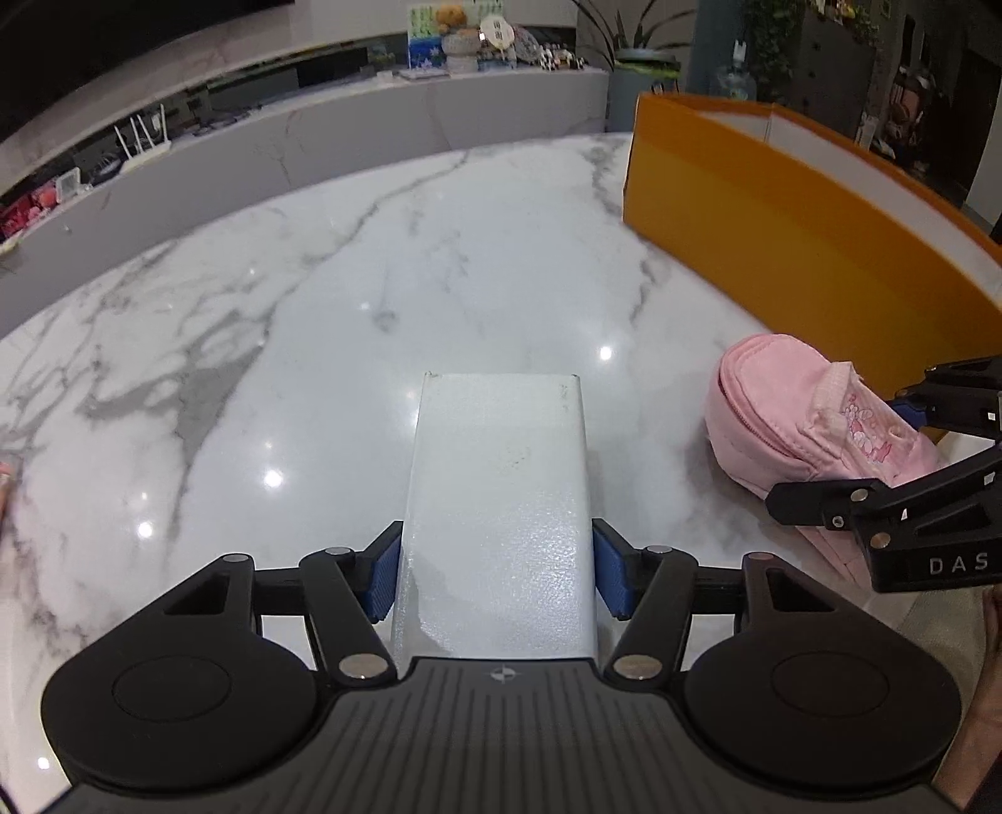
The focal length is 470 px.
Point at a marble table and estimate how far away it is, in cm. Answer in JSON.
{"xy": [314, 326], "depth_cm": 28.2}
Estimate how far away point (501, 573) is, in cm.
12.6
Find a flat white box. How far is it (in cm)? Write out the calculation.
Location: (501, 501)
Edge pixels: (404, 523), (590, 515)
Span in the image = √((590 - 404)² + (523 - 515)²) = 186 px
Actual span ≈ 5.5 cm
Depth = focal length · actual span / span in the image = 470 · 5.5 / 186 = 13.9 cm
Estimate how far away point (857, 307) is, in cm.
21.3
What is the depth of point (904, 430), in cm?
15.1
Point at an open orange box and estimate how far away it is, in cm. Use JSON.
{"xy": [796, 238], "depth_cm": 23.2}
